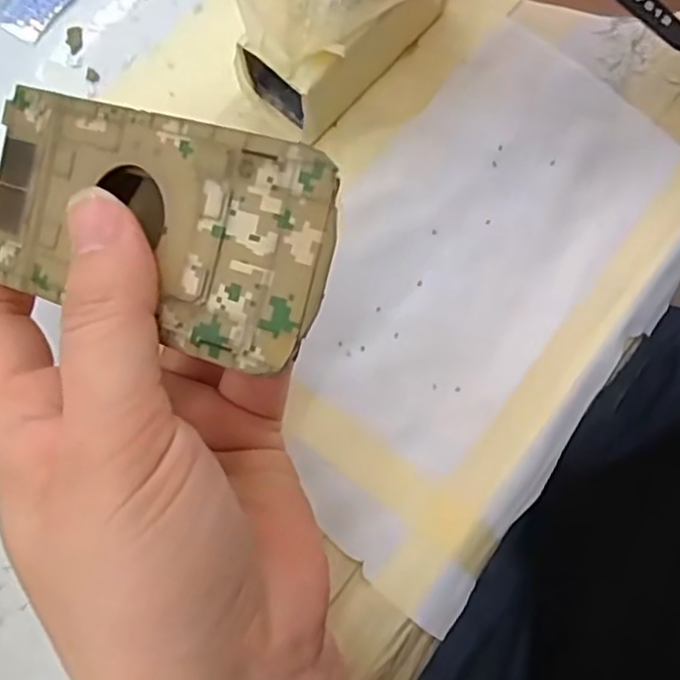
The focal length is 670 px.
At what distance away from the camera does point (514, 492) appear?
0.213 m

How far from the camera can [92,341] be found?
0.457 ft

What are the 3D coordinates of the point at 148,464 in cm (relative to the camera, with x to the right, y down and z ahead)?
(-3.7, 2.4, 13.4)

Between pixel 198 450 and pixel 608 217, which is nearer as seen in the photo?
pixel 198 450

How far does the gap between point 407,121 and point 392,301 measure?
6.8 centimetres

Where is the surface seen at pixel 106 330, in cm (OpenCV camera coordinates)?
(-4.7, -0.2, 14.0)

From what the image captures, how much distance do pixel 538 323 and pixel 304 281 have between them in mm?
112

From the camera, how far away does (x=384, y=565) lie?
0.204 metres

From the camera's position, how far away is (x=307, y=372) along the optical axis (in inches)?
8.67

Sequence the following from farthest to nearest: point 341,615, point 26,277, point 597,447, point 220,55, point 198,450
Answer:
point 597,447, point 220,55, point 341,615, point 26,277, point 198,450

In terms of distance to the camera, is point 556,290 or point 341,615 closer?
point 341,615

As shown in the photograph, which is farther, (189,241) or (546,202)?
(546,202)

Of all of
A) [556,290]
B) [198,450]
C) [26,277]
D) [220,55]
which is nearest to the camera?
[198,450]

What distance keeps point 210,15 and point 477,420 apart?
18.0cm

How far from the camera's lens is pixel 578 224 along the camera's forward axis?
231mm

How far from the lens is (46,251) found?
0.564ft

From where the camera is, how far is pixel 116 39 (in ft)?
0.839

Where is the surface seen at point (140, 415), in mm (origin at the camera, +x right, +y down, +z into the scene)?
(-39, 15, 136)

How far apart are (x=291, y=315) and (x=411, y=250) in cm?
9.9

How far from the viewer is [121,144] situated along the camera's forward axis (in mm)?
160

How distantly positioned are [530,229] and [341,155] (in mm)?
71

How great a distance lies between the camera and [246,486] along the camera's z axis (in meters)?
0.172
